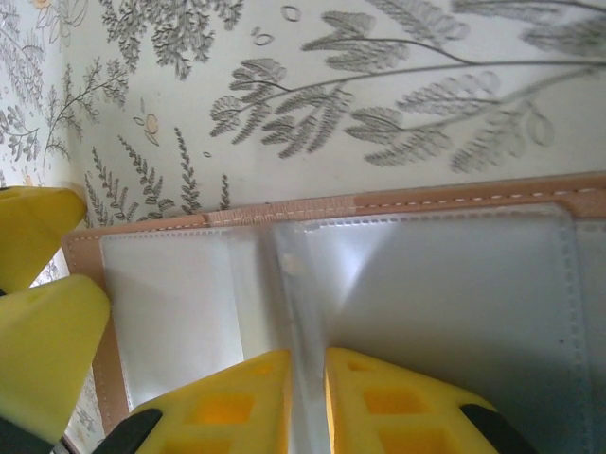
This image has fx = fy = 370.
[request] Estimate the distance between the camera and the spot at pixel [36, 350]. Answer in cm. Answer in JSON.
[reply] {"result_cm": 9.3}
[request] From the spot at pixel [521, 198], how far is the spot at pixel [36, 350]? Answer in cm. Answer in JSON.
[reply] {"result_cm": 11.5}
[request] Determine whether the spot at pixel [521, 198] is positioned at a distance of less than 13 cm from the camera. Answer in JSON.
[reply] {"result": true}
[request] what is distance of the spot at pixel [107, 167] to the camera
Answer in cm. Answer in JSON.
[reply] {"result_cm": 16.4}
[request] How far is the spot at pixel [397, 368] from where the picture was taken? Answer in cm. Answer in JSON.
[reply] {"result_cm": 7.7}
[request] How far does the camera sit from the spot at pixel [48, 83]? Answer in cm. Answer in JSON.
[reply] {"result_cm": 19.0}
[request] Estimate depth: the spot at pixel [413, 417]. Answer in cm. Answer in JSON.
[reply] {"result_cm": 6.1}
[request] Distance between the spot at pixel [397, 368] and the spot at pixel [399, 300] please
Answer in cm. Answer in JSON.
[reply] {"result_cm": 1.4}
